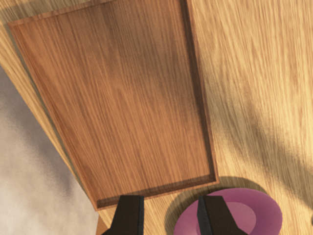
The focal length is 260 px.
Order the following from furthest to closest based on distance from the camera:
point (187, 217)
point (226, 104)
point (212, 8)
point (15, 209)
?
point (15, 209)
point (187, 217)
point (226, 104)
point (212, 8)

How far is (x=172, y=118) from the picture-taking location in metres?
0.332

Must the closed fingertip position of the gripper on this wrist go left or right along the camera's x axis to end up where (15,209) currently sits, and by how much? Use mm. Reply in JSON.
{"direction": "left", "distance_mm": 385}

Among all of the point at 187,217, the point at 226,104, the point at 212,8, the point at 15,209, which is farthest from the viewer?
the point at 15,209

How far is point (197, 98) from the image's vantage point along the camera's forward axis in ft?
1.059

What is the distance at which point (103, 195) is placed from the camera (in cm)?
38.1

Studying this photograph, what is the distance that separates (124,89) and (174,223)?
0.245 meters

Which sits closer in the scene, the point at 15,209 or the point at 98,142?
the point at 98,142

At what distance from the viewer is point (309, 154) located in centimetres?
37.8

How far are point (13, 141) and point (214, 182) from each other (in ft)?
2.157

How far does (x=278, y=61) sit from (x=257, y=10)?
2.68 inches

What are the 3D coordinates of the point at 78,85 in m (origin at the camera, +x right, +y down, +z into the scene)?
(-0.092, -0.037, 0.305)

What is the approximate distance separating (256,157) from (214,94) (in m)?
0.123

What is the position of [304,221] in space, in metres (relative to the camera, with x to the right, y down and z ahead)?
(0.253, 0.177, 0.440)

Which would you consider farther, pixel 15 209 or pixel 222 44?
pixel 15 209

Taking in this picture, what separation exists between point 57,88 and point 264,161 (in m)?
0.302

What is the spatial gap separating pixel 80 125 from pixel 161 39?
0.148m

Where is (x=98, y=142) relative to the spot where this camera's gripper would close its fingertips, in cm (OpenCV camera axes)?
(-8.3, -1.0, 21.5)

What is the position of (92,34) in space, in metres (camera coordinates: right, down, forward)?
(-0.070, -0.091, 0.280)

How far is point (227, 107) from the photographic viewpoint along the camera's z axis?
0.335 meters

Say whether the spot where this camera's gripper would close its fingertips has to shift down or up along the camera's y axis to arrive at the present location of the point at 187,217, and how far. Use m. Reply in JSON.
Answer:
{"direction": "down", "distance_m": 0.112}

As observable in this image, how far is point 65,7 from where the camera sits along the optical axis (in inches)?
10.19

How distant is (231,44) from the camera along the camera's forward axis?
299mm

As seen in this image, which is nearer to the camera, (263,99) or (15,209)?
(263,99)

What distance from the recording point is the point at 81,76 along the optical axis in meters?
0.300

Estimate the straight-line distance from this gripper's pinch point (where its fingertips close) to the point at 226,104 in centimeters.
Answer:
23.1

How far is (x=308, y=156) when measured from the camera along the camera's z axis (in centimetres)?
37.9
